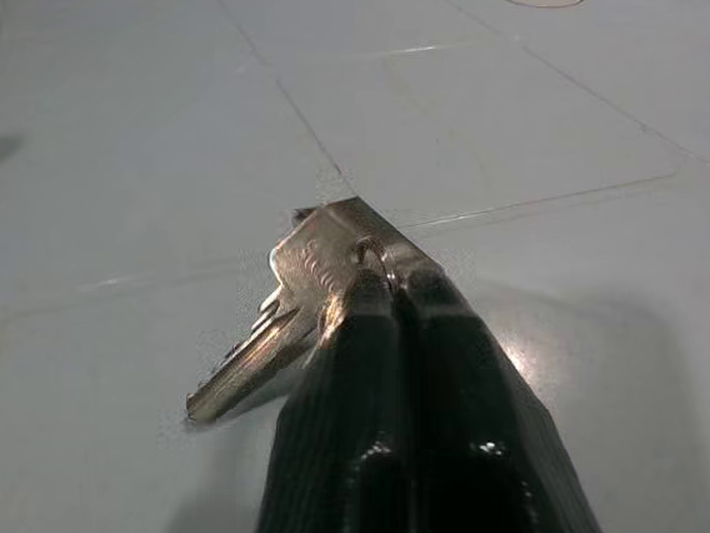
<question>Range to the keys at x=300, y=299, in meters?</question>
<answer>0.12 m</answer>
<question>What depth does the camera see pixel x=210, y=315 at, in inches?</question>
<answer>5 in</answer>
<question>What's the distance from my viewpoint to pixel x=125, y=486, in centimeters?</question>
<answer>9 cm</answer>
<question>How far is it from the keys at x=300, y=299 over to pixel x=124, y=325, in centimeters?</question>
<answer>4 cm</answer>
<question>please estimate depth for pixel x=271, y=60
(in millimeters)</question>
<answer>213 mm</answer>
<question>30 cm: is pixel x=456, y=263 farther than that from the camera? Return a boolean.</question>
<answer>False</answer>
